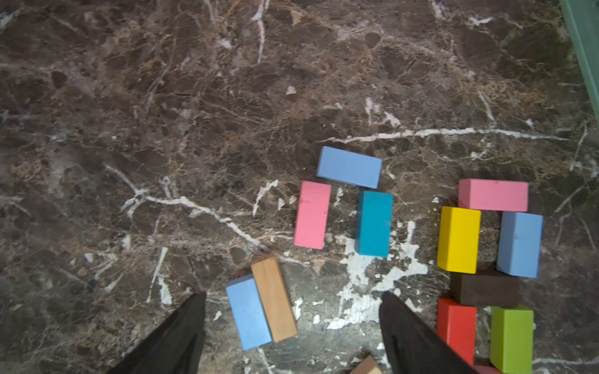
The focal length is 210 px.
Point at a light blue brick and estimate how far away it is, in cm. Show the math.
Pixel: (349, 166)
Opposite edges: (318, 160), (379, 175)
Span in the image = √((379 - 318)² + (175 - 160)²) = 63 px
Actual span ≈ 6.3 cm
Distance = focal length · actual span / span in the image = 210 · 6.3 / 63 = 21.0 cm
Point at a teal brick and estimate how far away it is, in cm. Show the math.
Pixel: (373, 222)
Opposite edges: (370, 255), (376, 192)
Span in the image = √((376 - 370)² + (255 - 192)²) = 63 px
Actual span ≈ 6.0 cm
Distance = focal length · actual span / span in the image = 210 · 6.0 / 63 = 20.0 cm
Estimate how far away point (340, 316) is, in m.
0.219
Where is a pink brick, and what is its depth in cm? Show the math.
Pixel: (312, 214)
Opposite edges: (297, 213), (327, 217)
Span in the image = √((327 - 297)² + (217 - 213)²) = 30 px
Actual span ≈ 2.9 cm
Distance = focal length · actual span / span in the image = 210 · 2.9 / 30 = 20.3 cm
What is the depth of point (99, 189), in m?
0.214
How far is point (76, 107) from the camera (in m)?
0.215
